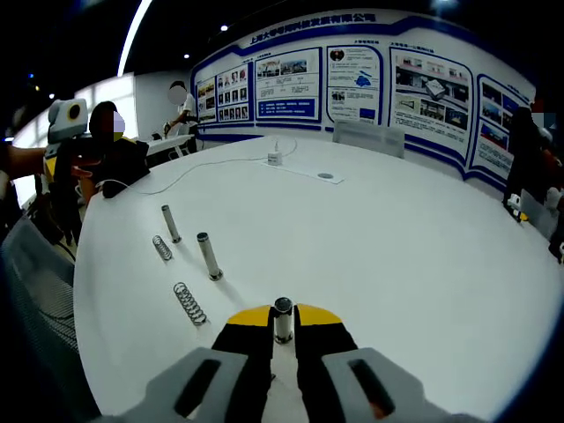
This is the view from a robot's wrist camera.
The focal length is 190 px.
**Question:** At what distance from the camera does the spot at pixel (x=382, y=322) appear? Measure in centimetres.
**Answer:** 13.9cm

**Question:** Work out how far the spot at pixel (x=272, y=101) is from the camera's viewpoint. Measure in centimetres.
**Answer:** 237.8cm

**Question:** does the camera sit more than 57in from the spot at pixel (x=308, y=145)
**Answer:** no

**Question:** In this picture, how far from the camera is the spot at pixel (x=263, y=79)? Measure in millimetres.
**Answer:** 2264mm

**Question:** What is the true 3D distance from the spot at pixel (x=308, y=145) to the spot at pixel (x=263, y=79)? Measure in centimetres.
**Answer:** 230.3cm

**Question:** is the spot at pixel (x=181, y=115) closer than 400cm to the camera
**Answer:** yes

